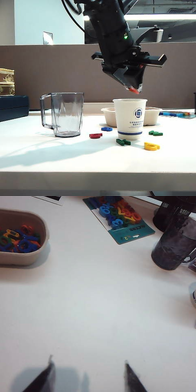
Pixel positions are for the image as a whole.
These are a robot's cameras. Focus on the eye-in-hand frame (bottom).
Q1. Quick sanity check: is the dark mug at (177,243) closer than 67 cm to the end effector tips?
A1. Yep

